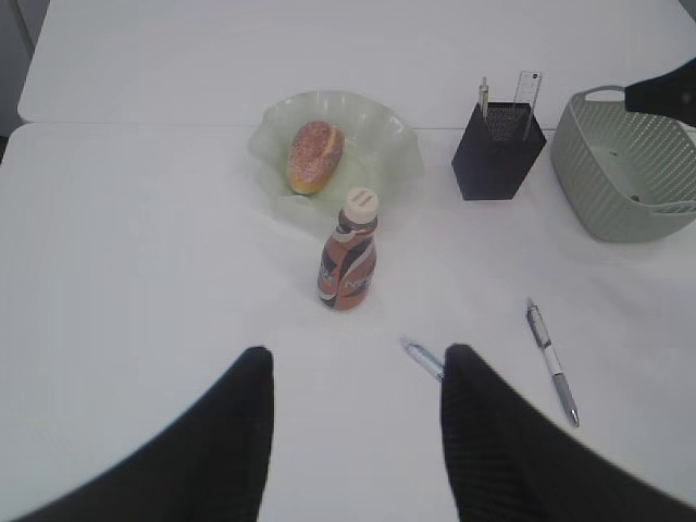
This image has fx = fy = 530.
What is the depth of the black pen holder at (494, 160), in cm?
66.0
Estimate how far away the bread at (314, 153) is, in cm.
68.3
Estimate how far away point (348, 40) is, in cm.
88.9
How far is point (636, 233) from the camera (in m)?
0.676
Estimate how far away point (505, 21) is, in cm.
97.9
